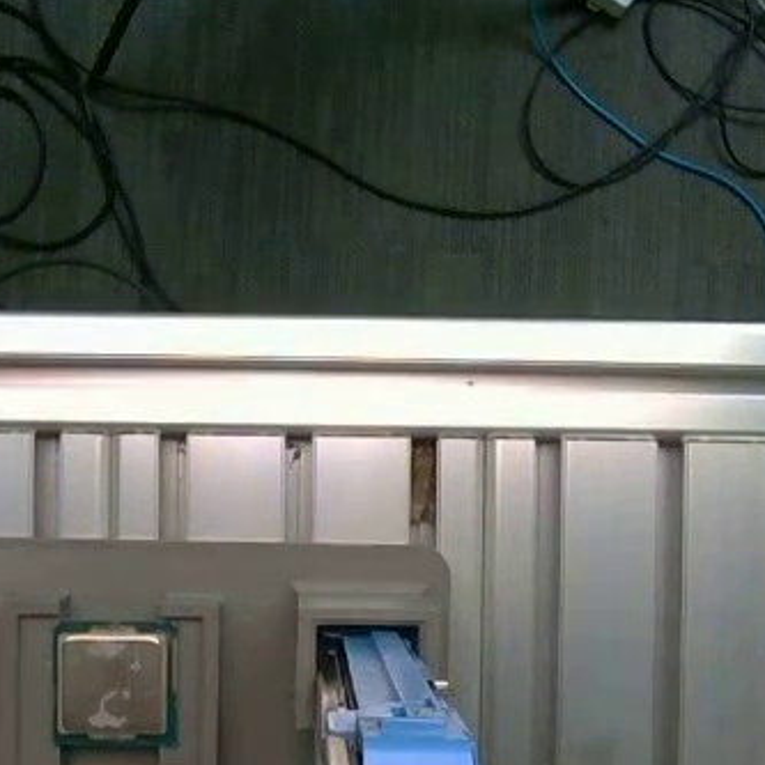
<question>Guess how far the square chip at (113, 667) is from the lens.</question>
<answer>0.266 m</answer>
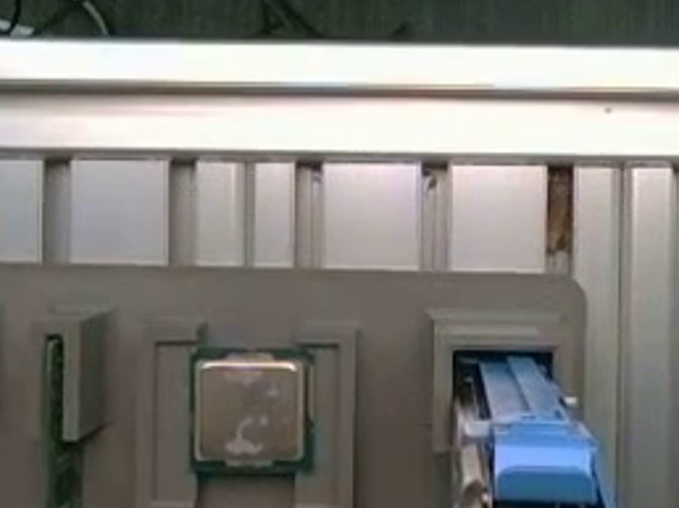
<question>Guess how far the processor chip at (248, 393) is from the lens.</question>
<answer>0.307 m</answer>
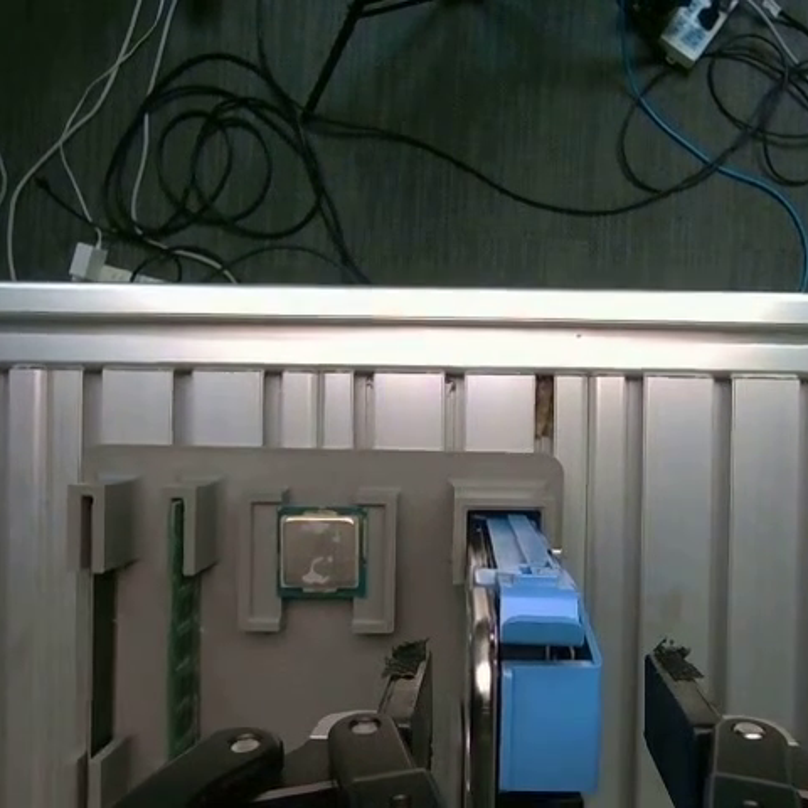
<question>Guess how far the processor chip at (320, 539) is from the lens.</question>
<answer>0.271 m</answer>
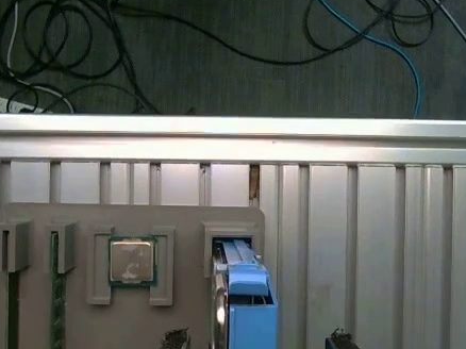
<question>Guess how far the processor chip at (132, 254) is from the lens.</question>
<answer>0.314 m</answer>
